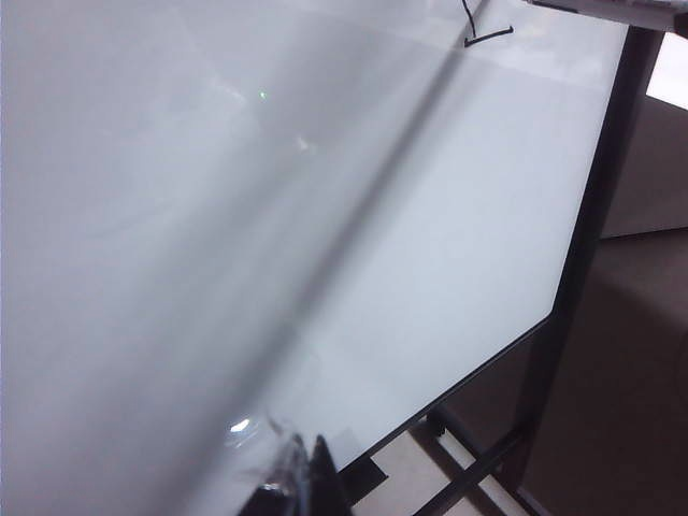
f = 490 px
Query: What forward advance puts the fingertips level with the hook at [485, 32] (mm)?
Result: 283 millimetres
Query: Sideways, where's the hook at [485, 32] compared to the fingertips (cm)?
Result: right by 9.2 centimetres
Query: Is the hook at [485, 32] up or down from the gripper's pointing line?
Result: up
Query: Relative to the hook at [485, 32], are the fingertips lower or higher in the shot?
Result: lower
